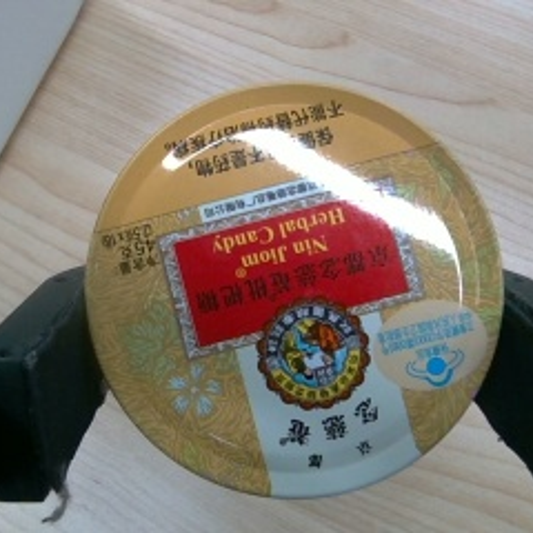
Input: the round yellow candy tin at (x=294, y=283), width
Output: around 6.4 centimeters
